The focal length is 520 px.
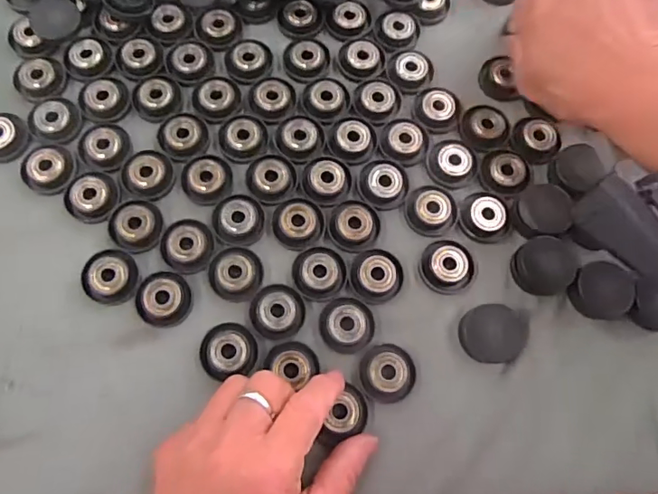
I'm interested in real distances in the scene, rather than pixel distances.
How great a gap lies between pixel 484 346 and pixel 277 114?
7.61 inches

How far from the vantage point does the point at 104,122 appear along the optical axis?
328 mm

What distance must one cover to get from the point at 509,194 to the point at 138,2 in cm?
27.8

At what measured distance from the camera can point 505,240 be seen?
0.332 meters

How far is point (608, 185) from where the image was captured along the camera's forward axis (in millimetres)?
260

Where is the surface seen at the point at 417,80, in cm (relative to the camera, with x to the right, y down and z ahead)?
(5.9, -11.3, 35.7)

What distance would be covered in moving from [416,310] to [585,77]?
0.156 meters

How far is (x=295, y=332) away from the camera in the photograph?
0.992ft

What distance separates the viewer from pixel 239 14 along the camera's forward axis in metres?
0.359

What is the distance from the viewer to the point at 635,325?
0.320m

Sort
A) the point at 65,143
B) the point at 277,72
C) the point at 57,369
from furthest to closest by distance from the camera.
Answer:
the point at 277,72 → the point at 65,143 → the point at 57,369

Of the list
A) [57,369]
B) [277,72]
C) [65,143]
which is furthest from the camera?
[277,72]

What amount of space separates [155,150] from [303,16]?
0.462ft

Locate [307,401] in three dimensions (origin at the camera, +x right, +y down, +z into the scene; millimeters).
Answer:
(-11, 75, 255)

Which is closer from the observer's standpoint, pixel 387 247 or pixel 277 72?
pixel 387 247

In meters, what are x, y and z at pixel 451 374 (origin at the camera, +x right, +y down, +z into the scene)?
(0.070, 0.072, 0.301)

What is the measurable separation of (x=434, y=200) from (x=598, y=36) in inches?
4.73

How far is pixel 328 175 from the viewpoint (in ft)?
1.063

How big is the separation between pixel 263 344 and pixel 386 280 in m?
0.081

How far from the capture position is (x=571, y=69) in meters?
0.288

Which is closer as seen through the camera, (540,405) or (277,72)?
(540,405)

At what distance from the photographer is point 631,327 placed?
0.320 meters

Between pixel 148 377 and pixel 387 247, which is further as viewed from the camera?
pixel 387 247
